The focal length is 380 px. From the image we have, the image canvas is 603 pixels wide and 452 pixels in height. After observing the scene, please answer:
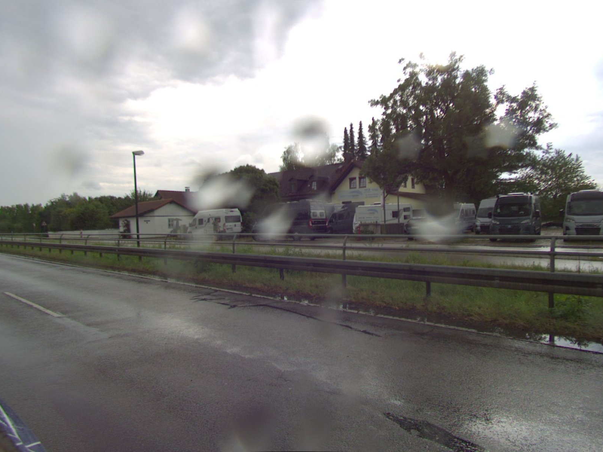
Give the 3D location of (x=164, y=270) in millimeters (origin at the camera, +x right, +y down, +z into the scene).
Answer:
(-4526, 1412, 12366)

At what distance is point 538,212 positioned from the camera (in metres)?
19.3

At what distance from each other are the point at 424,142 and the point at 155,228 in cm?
3517

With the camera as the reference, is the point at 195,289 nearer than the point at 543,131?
Yes

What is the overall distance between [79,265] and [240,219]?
53.4 feet

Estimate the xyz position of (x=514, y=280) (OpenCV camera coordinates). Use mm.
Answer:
(3365, 830, 5943)

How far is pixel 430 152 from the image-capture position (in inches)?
776

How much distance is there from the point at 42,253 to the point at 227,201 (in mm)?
15534

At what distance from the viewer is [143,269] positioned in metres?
13.4

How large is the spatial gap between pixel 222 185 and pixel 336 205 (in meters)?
11.1

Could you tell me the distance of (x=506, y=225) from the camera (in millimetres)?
19311

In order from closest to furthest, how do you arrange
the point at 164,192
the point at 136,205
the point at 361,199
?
the point at 361,199, the point at 136,205, the point at 164,192

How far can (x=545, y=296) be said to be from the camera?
7408 mm

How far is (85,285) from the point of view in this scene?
10124 mm

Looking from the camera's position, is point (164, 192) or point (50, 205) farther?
point (50, 205)

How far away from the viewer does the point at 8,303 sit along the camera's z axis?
7.61 metres

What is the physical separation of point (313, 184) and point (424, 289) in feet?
115

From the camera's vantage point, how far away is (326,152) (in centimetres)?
7724

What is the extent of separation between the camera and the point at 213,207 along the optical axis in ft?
117

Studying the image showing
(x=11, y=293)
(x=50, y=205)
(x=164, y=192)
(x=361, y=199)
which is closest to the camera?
(x=11, y=293)

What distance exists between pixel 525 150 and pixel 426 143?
5083mm

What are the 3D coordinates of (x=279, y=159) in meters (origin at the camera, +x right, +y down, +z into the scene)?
(-4.25, -12.60, 73.77)

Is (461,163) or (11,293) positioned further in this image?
(461,163)
